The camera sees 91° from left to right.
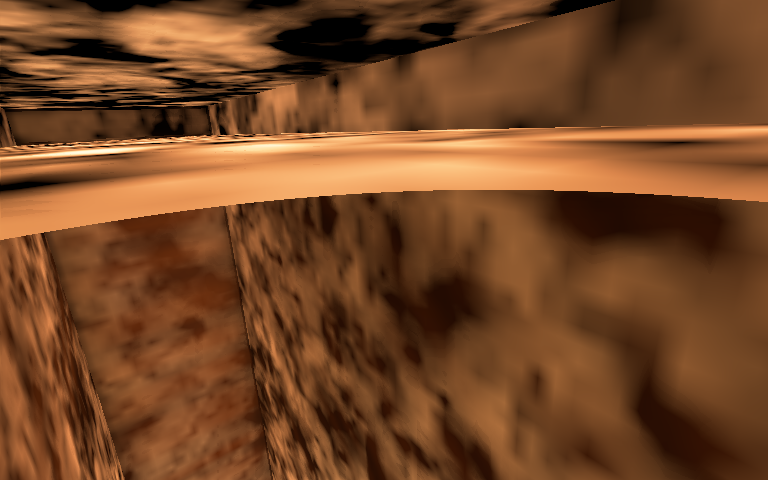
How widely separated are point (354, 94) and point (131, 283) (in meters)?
0.327

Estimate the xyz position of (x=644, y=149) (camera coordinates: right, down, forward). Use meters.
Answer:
(0.024, -0.008, 0.035)

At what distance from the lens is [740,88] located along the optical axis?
0.074 metres

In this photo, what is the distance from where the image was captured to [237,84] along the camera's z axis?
21.3 centimetres

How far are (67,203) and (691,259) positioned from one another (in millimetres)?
110

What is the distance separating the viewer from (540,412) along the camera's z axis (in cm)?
13.1

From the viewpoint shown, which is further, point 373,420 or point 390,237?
point 373,420

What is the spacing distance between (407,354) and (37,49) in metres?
0.176

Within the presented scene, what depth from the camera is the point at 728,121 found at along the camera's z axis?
0.252ft

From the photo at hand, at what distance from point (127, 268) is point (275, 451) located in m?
0.284

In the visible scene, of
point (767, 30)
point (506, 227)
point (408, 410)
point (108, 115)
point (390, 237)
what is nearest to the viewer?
point (767, 30)

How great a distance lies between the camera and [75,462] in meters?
0.221

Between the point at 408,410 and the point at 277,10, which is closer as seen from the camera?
the point at 277,10

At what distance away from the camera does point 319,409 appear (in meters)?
0.311

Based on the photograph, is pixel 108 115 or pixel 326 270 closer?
pixel 326 270

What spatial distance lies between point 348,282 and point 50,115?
30.1cm

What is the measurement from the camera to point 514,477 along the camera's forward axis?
0.148 m

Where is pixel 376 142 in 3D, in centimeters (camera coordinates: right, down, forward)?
(-0.1, -1.9, 7.2)

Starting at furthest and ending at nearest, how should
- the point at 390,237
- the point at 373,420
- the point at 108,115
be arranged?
1. the point at 108,115
2. the point at 373,420
3. the point at 390,237

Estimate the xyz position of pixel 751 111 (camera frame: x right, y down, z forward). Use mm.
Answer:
(72, -25, 74)

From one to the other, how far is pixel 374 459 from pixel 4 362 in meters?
0.198

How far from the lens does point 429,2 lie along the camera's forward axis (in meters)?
0.082

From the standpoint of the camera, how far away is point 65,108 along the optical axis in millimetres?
318
